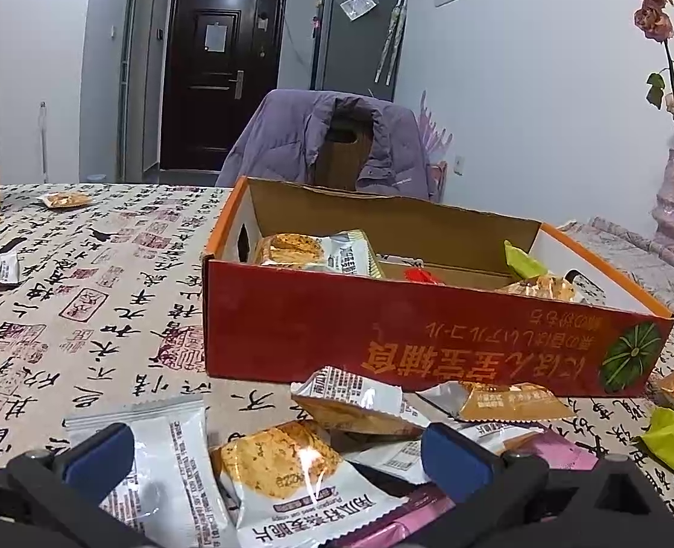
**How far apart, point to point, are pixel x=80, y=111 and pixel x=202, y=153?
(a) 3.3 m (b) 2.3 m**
(b)

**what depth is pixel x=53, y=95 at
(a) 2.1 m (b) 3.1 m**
(a)

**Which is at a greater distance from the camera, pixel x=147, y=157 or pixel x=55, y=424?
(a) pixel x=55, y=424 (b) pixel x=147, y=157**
(b)

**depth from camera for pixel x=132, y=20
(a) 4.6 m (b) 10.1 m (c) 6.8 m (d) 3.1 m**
(d)

